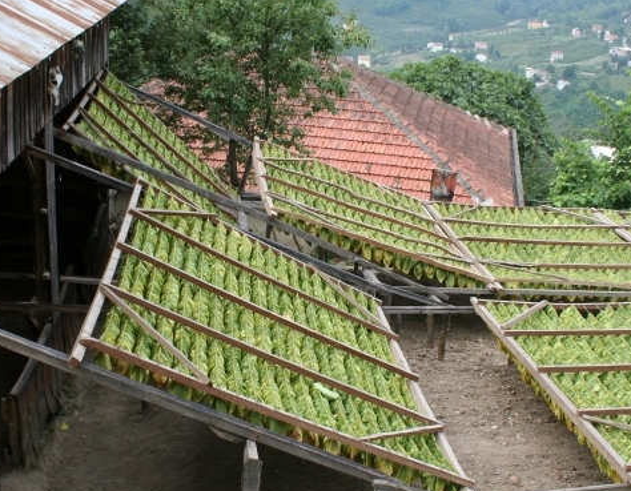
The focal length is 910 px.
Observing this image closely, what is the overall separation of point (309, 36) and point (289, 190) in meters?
4.47

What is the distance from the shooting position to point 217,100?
16.6 m

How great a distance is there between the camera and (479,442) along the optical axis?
9.98 m

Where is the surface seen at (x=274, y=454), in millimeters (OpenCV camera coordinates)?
(-409, 2104, 9103)

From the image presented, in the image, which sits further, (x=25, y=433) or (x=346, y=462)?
(x=25, y=433)

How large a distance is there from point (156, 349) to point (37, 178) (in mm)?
3545

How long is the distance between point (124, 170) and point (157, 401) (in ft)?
14.1

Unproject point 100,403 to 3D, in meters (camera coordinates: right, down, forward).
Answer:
(-2.58, 1.90, 10.83)

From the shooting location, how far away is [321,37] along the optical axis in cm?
1649

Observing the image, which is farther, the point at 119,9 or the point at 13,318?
the point at 119,9

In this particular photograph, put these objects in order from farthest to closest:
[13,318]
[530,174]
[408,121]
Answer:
[530,174]
[408,121]
[13,318]

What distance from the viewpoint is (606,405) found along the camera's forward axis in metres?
9.16

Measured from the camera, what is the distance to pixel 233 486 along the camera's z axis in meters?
8.62

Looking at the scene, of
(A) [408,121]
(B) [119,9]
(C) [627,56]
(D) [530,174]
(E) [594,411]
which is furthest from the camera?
(C) [627,56]

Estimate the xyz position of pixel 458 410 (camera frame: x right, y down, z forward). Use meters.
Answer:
(1.69, 1.95, 10.71)

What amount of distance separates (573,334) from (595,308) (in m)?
1.35

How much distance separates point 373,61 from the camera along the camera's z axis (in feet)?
256

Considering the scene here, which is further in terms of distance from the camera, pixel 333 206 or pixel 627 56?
pixel 627 56

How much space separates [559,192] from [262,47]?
29.7 ft

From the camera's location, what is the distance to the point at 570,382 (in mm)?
9552

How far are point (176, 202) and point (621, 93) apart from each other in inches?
2450

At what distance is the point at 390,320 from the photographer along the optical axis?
12.5 meters

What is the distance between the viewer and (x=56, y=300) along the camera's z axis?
10216 millimetres
